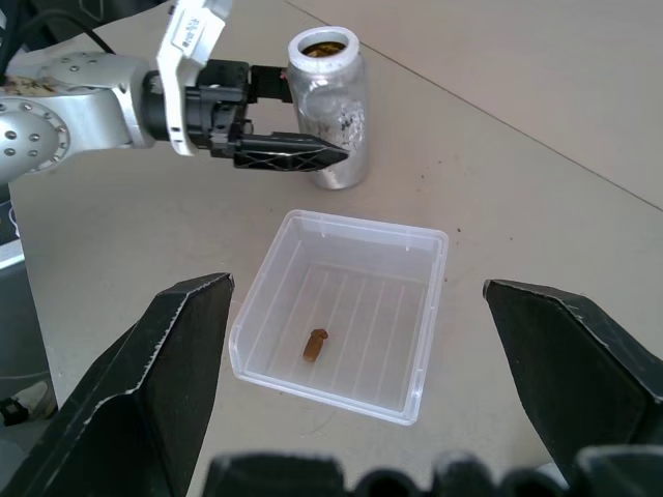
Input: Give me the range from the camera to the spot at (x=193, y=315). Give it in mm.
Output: 76
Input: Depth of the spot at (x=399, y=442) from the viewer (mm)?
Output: 232
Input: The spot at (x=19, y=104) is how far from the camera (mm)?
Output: 233
